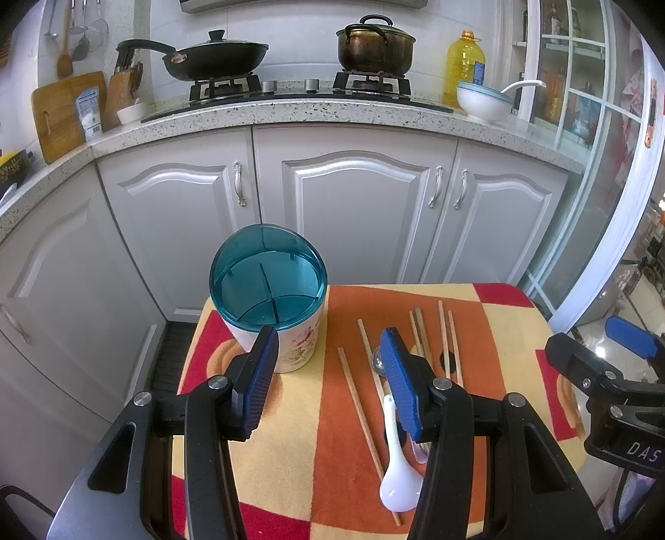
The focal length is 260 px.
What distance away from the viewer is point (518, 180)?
1.779ft

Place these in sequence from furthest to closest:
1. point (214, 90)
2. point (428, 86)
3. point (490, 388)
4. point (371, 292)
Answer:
point (428, 86)
point (214, 90)
point (371, 292)
point (490, 388)

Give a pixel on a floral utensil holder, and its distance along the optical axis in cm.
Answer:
(300, 343), 25.7 cm

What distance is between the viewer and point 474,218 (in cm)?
62.3

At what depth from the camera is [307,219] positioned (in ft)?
1.993

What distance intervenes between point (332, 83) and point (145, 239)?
0.852 meters

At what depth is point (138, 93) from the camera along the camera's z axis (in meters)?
0.611

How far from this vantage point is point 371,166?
20.75 inches

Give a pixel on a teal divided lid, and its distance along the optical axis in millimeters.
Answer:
[268, 279], 309 millimeters

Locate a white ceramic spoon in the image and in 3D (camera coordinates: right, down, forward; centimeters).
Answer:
[398, 475], at (6.9, 21.2, 20.4)

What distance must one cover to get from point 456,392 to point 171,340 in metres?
1.046

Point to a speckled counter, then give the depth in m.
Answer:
(289, 110), 0.416 m

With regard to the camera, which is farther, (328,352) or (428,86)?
(428,86)

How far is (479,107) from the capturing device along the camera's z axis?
0.451 metres

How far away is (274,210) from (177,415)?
560 millimetres

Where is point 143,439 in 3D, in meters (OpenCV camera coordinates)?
(-0.052, 0.047, 0.047)

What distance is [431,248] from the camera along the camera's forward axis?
0.687 metres

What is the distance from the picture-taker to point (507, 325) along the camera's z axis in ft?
1.187

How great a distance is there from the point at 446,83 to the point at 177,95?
3.604ft

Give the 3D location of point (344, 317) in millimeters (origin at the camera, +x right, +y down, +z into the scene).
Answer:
(17, 69, 374)

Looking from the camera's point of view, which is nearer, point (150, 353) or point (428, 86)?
point (150, 353)
